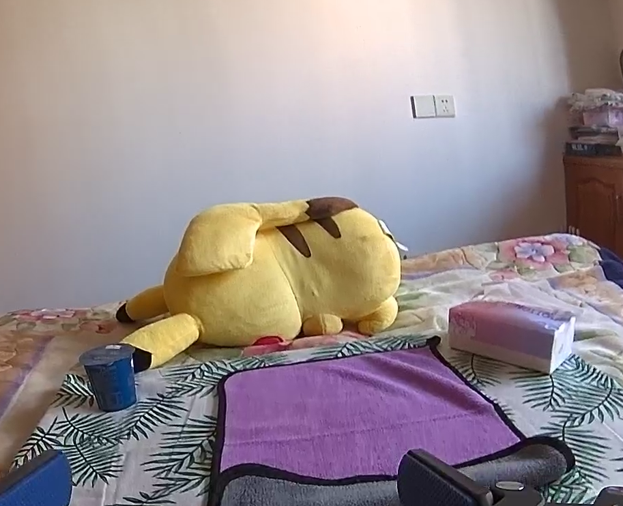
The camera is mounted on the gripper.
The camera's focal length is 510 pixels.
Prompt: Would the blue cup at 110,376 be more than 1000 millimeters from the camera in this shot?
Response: No

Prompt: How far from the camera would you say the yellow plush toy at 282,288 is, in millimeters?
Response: Approximately 782 millimeters.

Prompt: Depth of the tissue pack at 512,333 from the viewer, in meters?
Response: Roughly 0.587 meters from the viewpoint.

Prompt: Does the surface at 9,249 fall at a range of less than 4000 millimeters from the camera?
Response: Yes

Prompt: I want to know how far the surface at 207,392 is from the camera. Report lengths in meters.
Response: About 0.584 meters.

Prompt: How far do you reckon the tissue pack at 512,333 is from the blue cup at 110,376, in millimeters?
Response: I'd say 484 millimeters.

